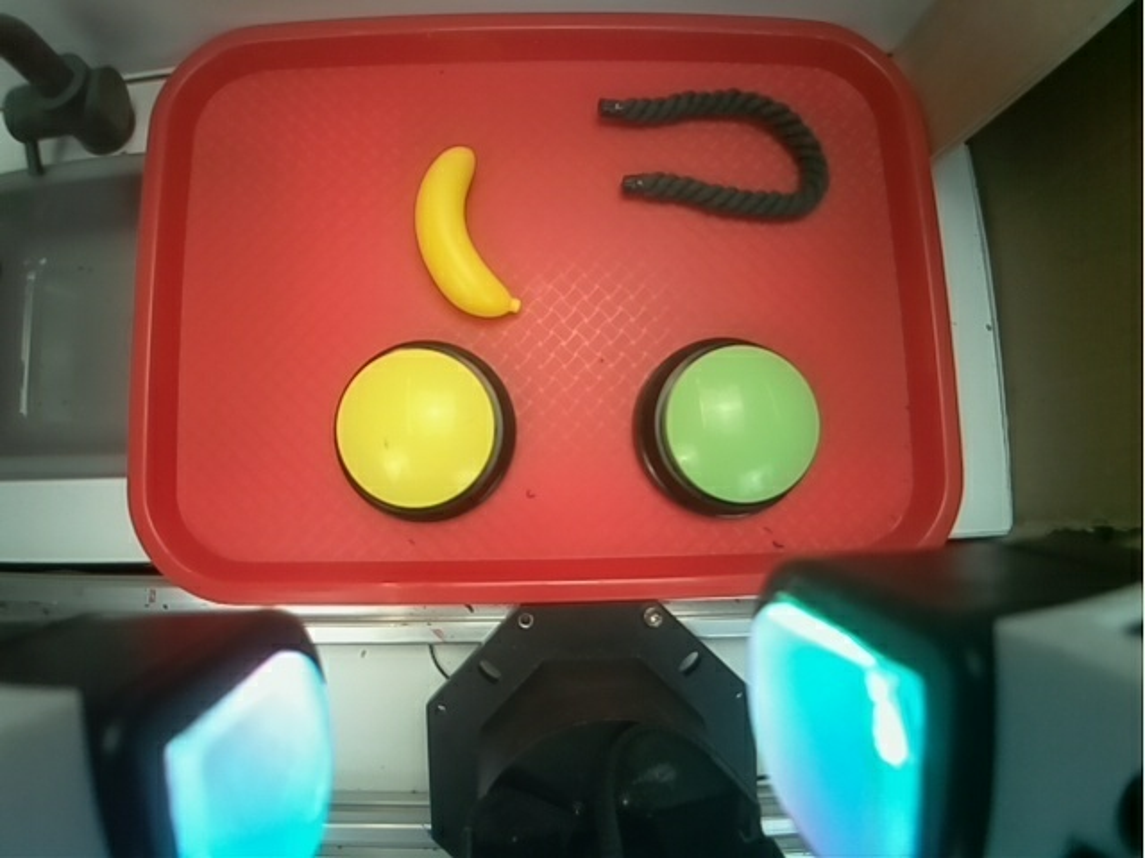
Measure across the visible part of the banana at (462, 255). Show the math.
Actual size: about 7.9 cm
Edge pixels: (434, 161), (482, 317)
Size in the image = sqrt((482 - 434)^2 + (317 - 161)^2) = 163 px
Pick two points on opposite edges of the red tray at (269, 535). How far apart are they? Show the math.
Actual size: about 40.3 cm
Edge pixels: (136, 310), (947, 310)
Size in the image = 947 - 136 = 811 px
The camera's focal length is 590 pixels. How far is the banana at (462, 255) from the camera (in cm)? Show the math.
Distance = focal length * actual size / size in the image = 590 * 7.9 / 163 = 28.6 cm
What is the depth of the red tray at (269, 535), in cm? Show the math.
Distance = focal length * actual size / size in the image = 590 * 40.3 / 811 = 29.3 cm
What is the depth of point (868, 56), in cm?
29.9
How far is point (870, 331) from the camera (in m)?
0.298
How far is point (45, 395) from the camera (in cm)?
29.1
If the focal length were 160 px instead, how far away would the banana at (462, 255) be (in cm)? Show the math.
Distance = focal length * actual size / size in the image = 160 * 7.9 / 163 = 7.8 cm
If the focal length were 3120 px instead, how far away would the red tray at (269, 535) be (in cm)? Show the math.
Distance = focal length * actual size / size in the image = 3120 * 40.3 / 811 = 155.0 cm
